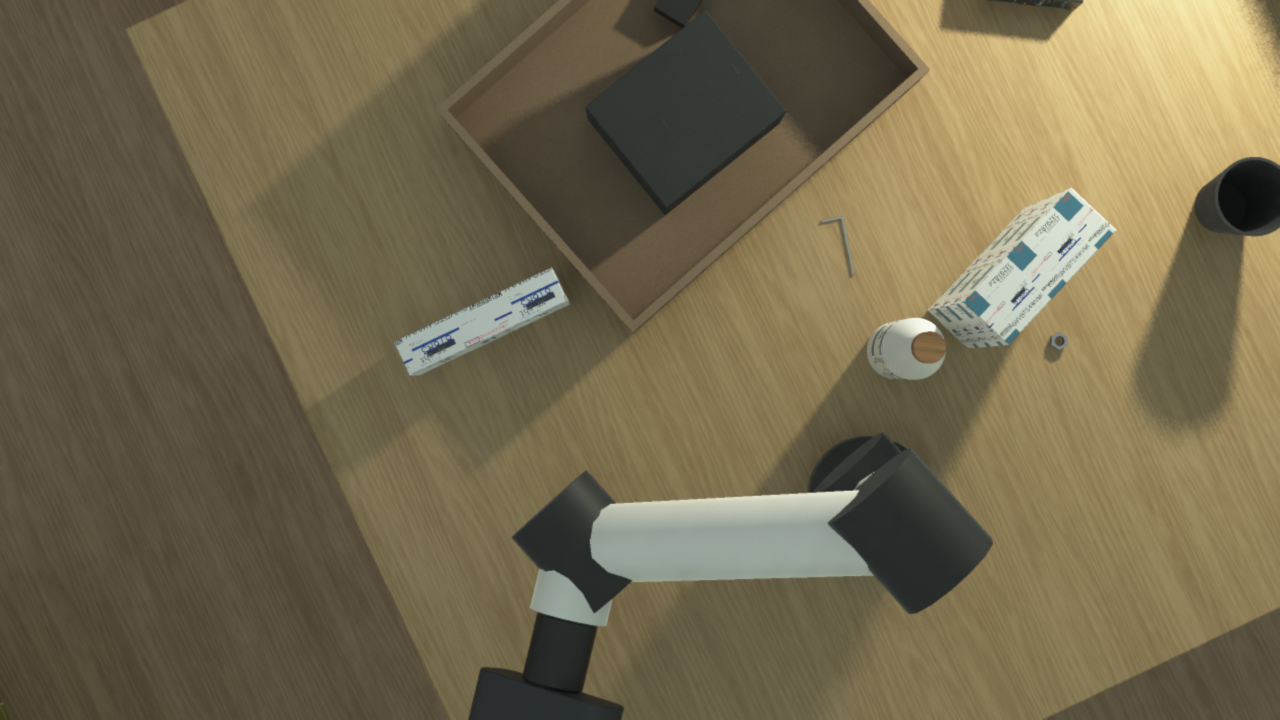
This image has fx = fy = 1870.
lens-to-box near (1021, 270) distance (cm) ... 174
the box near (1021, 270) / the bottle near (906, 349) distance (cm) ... 13
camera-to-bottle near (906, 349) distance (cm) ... 177
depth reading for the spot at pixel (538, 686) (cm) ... 174
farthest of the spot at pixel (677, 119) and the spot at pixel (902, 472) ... spot at pixel (677, 119)
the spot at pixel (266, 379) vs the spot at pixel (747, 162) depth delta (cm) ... 71
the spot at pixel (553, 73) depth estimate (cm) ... 196
